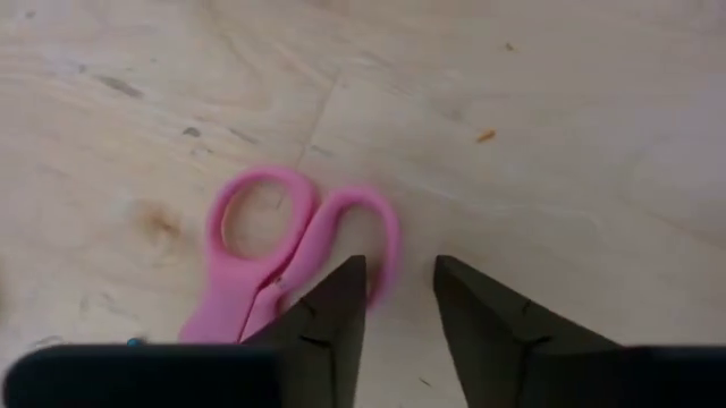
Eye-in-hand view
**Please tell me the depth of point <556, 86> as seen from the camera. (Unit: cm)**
approx. 9.6 cm

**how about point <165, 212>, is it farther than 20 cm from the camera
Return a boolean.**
false

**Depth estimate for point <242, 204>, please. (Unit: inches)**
approx. 4.0 in

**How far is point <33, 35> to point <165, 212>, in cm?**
approx. 6.3 cm

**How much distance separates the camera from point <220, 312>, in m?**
approx. 0.102 m

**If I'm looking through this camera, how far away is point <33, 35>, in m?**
approx. 0.105 m

